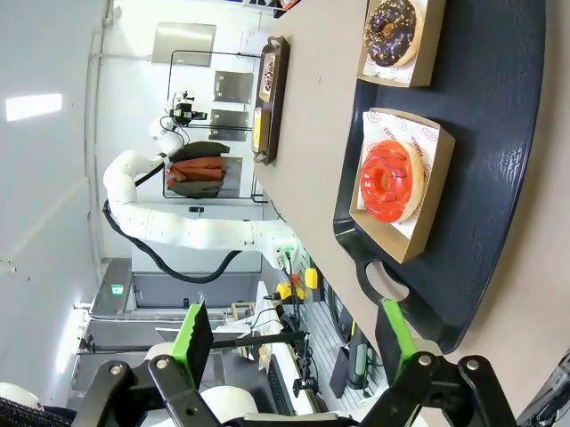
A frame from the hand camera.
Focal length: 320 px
Which is farther away in this picture, the spot at pixel x=415, y=69 or the spot at pixel x=146, y=116?
the spot at pixel x=146, y=116
Along the camera's viewing axis, how much farther is the spot at pixel x=143, y=63 than the spot at pixel x=523, y=170?
approx. 3.3 m
What's the distance between the spot at pixel x=146, y=116 and the spot at pixel x=168, y=312?
approx. 2.8 m
I need to know if the spot at pixel x=248, y=199 is closer than 9 m to the camera. Yes or no?
yes
